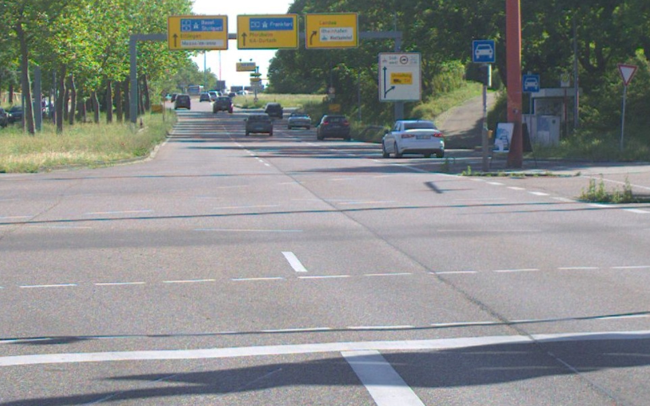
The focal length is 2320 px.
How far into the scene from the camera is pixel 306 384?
13233mm

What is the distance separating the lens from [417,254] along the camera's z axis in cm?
2546

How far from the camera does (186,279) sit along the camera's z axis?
21842 mm

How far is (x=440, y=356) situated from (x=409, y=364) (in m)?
0.52

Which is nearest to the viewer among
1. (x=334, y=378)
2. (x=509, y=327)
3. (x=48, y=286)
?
(x=334, y=378)

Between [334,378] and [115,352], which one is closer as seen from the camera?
[334,378]

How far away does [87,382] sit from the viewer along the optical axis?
43.3 ft

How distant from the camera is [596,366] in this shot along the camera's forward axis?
1435 centimetres

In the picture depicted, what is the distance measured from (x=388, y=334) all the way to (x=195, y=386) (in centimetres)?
356

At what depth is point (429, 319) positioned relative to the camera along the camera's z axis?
17.7 meters

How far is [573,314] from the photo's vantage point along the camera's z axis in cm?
1828

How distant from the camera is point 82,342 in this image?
51.1ft

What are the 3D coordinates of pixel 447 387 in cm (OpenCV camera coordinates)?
(69, 103, 1312)

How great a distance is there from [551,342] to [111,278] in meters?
7.10

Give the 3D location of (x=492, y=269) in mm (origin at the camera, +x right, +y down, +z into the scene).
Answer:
(1692, 663, 23469)

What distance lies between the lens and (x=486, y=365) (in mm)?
14431

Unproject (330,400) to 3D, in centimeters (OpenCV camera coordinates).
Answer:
(3, 104, 1235)

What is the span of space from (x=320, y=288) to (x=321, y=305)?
2006 mm

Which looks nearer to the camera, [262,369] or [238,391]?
[238,391]

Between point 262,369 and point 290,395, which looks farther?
point 262,369

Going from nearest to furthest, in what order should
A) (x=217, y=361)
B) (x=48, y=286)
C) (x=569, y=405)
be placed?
(x=569, y=405) < (x=217, y=361) < (x=48, y=286)

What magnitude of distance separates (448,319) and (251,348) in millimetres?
2870

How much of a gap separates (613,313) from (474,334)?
2.08 meters
